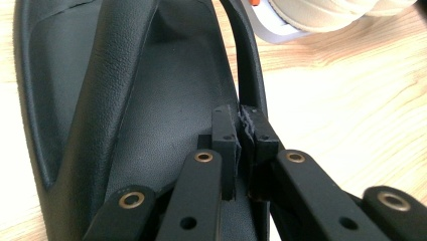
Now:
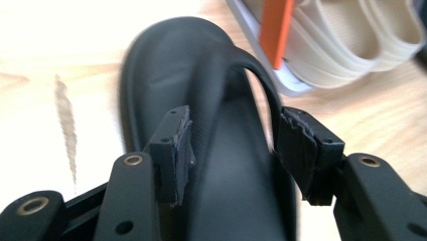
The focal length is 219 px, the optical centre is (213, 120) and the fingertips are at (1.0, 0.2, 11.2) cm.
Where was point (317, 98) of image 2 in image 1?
[305, 47]
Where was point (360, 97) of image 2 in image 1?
[356, 49]
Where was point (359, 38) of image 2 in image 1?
out of view
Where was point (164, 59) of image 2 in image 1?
out of view
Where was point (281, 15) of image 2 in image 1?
out of view
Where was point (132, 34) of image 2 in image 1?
out of view
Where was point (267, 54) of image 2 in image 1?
out of view
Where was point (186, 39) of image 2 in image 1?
out of view
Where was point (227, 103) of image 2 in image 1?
[183, 44]
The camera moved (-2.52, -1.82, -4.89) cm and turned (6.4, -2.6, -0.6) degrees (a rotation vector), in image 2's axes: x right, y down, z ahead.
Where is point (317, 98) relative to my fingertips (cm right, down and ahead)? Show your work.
Match in image 1: (305, 47)
Lens distortion: small
With the camera's turn undone = (305, 47) rotated by (-6.4, 2.6, 0.6) degrees = (315, 73)
Shift in y = 73 − 98 = -25 px
Pixels from centre = 73 − 120 = -47 px
Depth = (focal length × move down − pixels from centre × move ahead) ÷ shift = (219 × (-1.82) − (-47) × (-4.89)) ÷ (-25) = (-398.58 − 229.83) ÷ (-25) = -628.41 ÷ (-25) = 25.1 cm
Right of the camera = (x − centre x) × depth ÷ focal length = (317 − 213) × 25.1 ÷ 219 = 11.9 cm
Down from the camera = (y − centre y) × depth ÷ focal length = (98 − 120) × 25.1 ÷ 219 = -2.5 cm
Offset = (right, down, depth) − fingertips = (11.9, -2.5, 25.1) − (1.0, 0.2, 11.2) = (10.9, -2.7, 13.9) cm
Is that point where the fingertips would close? no
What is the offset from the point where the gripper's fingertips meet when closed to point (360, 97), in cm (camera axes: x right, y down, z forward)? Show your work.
Match in image 1: (356, 49)
Lens distortion: small
With the camera's turn undone = (356, 49) rotated by (-6.4, 2.6, 0.6) degrees = (367, 75)
Shift in y = 75 − 97 = -22 px
Pixels from centre = 75 − 120 = -45 px
Depth = (focal length × move down − pixels from centre × move ahead) ÷ shift = (219 × (-1.82) − (-45) × (-4.89)) ÷ (-22) = (-398.58 − 220.05) ÷ (-22) = -618.63 ÷ (-22) = 28.1 cm
Right of the camera = (x − centre x) × depth ÷ focal length = (360 − 213) × 28.1 ÷ 219 = 18.9 cm
Down from the camera = (y − centre y) × depth ÷ focal length = (97 − 120) × 28.1 ÷ 219 = -3.0 cm
Offset = (right, down, depth) − fingertips = (18.9, -3.0, 28.1) − (1.0, 0.2, 11.2) = (17.9, -3.2, 16.9) cm
Is that point where the fingertips would close? no
